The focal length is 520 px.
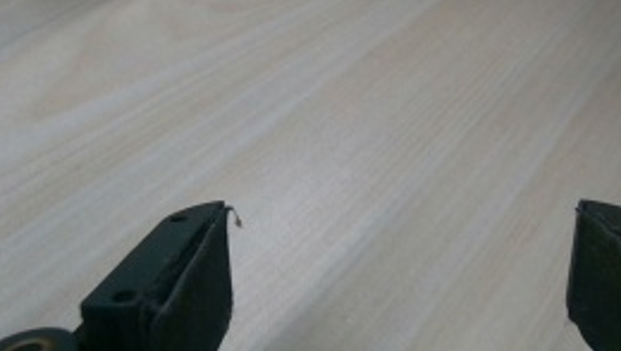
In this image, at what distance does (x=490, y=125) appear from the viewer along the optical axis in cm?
20.0

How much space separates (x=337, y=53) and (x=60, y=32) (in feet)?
0.33

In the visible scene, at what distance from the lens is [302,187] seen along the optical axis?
169 millimetres

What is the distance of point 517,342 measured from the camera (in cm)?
14.8

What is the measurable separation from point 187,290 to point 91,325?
0.01 metres

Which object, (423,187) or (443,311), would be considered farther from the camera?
(423,187)

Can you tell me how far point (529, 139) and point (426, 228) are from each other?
0.07 metres

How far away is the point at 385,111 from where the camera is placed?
0.638 feet

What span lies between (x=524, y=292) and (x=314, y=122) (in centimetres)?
9.1

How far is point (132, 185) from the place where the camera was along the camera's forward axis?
16.1cm

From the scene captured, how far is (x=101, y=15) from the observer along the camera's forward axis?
0.658ft

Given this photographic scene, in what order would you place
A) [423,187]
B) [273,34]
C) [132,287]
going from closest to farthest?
[132,287]
[423,187]
[273,34]

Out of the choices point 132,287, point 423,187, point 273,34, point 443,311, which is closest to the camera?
point 132,287

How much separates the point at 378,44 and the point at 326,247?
0.324 feet

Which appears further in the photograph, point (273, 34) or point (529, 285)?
point (273, 34)

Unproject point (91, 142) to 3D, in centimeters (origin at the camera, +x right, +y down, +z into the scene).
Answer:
(-6.7, -1.0, 16.8)

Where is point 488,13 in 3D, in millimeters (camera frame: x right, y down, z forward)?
(85, -77, 243)

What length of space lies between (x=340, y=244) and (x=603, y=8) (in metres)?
0.21

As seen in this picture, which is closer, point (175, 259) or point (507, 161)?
point (175, 259)

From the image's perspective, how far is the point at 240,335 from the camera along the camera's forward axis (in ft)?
0.46

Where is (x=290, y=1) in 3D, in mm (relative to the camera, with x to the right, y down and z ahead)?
(-8, -73, 223)

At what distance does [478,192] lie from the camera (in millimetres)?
179

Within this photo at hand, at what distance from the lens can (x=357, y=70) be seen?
0.20 m
